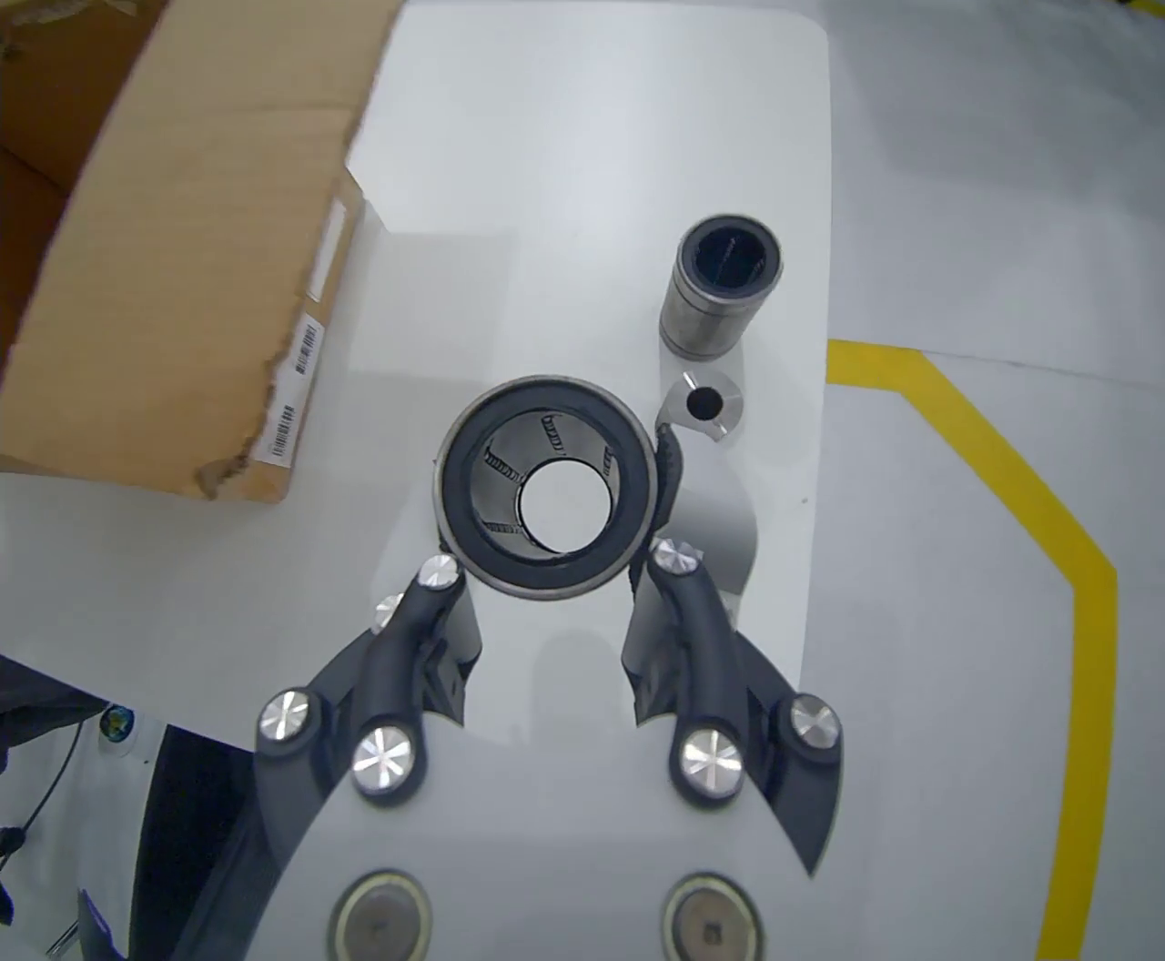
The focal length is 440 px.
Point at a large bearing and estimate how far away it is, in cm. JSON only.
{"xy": [508, 455], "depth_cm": 11.5}
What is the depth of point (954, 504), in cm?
78.5
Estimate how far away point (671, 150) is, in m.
0.296
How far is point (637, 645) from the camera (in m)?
0.090
